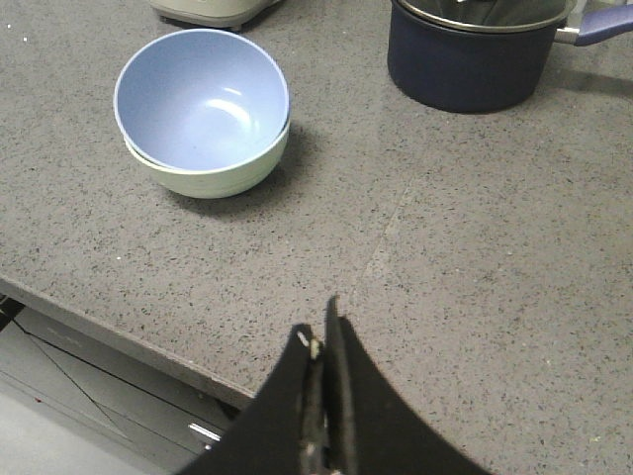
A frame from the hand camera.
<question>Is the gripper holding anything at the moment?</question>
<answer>No, nothing</answer>
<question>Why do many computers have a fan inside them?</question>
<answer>The fan moves air through the computer to keep its parts from overheating.</answer>
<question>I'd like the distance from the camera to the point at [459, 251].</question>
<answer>Roughly 366mm.</answer>
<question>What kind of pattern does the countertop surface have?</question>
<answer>Fine speckles</answer>
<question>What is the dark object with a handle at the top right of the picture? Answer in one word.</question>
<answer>Pot</answer>
